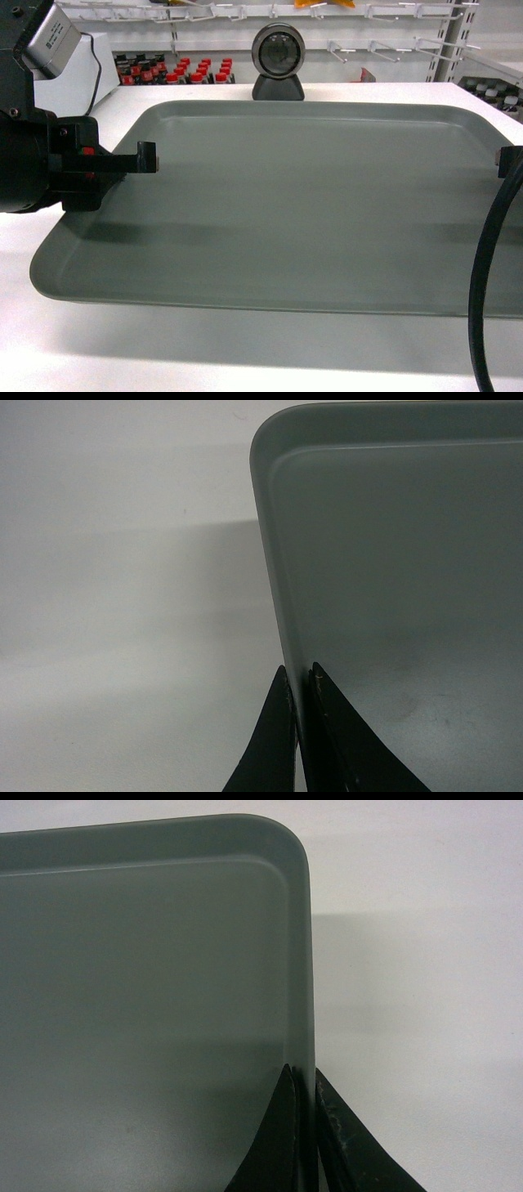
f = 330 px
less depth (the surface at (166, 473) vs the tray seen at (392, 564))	the tray seen at (392, 564)
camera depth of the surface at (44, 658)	16.1 centimeters
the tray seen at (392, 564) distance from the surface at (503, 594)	4.3 centimeters
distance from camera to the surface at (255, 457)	12.9 centimeters
